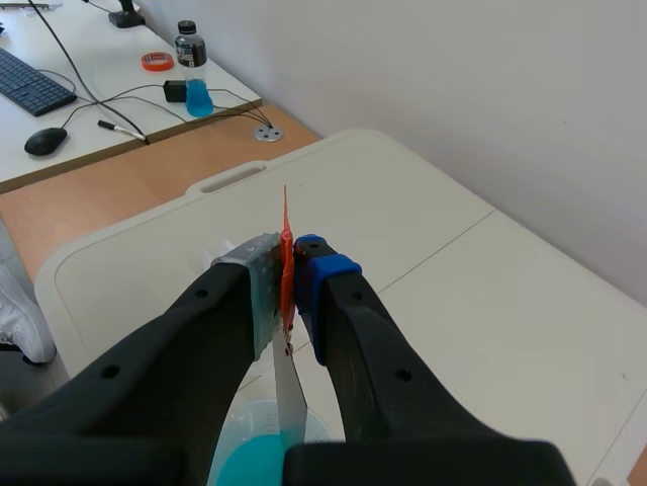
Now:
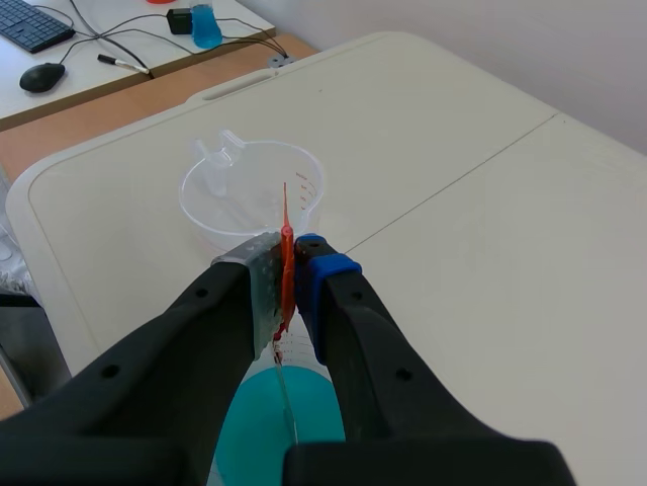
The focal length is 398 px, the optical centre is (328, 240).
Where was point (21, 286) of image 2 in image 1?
[9, 337]
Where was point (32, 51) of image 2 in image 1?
[36, 114]
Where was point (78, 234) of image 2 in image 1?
[99, 316]
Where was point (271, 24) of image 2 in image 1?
[257, 95]
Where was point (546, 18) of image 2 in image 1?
[489, 125]
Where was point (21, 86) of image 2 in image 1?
[26, 150]
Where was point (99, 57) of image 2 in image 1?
[99, 122]
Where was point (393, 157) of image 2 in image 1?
[360, 249]
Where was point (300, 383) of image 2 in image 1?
[282, 448]
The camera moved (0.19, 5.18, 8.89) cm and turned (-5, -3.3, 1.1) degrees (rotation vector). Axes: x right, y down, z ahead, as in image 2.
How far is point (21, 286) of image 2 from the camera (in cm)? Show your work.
Same point in image 1: (9, 337)
Lens distortion: too large to triangulate
Estimated depth ≈ 82.4 cm
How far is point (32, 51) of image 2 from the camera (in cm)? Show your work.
Same point in image 1: (36, 114)
Lens distortion: too large to triangulate
Estimated depth ≈ 91.8 cm
